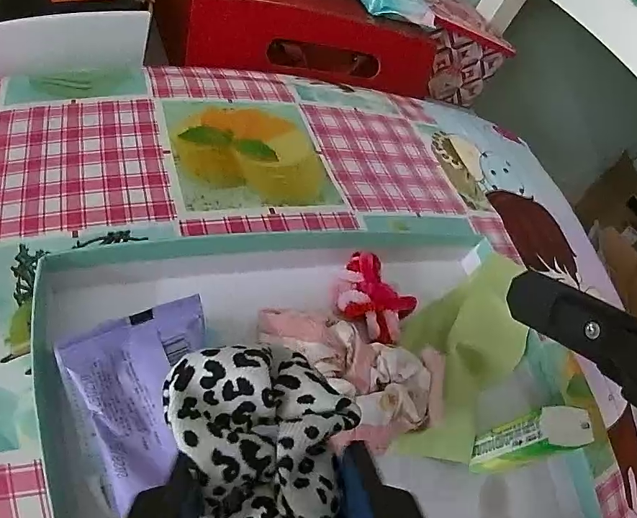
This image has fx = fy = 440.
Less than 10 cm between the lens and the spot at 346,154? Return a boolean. false
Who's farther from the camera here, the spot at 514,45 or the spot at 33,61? I think the spot at 514,45.
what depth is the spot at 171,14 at Around 41.7 cm.
